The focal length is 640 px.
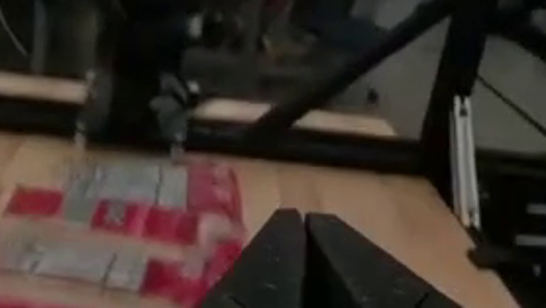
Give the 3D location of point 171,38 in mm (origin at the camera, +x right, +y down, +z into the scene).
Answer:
(-109, -125, 678)

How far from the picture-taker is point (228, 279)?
0.256 feet

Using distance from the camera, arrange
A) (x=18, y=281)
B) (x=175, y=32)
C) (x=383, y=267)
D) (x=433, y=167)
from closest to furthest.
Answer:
1. (x=383, y=267)
2. (x=18, y=281)
3. (x=175, y=32)
4. (x=433, y=167)

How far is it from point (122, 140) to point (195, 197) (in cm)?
18.3

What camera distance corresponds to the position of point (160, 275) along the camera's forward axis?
467mm

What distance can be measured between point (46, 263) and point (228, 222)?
0.530 ft

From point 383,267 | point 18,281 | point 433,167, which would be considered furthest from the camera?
point 433,167

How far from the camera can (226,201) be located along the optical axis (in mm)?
583

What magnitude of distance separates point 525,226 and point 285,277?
2.753 ft

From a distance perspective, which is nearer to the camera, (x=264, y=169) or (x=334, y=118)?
(x=264, y=169)

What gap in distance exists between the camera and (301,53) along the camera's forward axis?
3556 millimetres

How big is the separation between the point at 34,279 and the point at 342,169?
42.6 cm

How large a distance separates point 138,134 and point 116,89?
0.056 meters

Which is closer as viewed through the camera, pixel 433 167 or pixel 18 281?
pixel 18 281

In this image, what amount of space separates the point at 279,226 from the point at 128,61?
0.626 m

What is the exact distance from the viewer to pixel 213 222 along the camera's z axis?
1.795 feet

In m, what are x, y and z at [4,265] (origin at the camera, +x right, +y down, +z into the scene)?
(-0.191, 0.080, 0.448)

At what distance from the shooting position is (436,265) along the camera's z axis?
61.2cm

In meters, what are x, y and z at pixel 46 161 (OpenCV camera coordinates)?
(-0.238, 0.008, 0.658)

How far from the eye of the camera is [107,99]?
2.331ft

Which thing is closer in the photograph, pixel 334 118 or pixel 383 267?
pixel 383 267

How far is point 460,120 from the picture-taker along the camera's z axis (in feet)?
2.432

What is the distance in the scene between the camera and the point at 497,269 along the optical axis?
0.626 metres
